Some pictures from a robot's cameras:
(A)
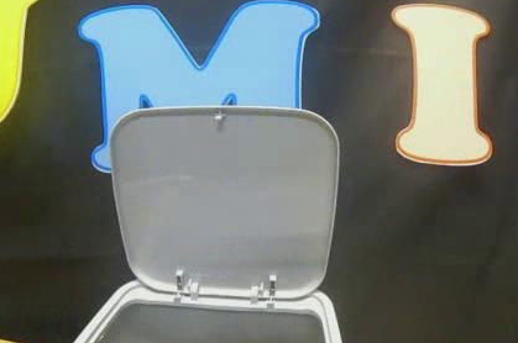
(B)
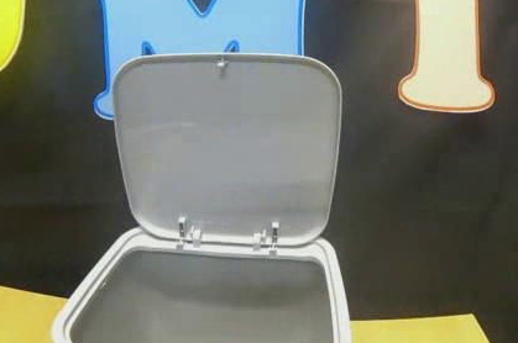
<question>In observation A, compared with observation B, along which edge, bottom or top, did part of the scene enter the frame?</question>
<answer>Top.</answer>
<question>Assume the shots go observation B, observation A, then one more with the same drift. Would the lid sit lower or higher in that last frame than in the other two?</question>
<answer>Lower.</answer>
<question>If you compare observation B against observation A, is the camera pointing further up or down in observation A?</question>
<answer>Up.</answer>
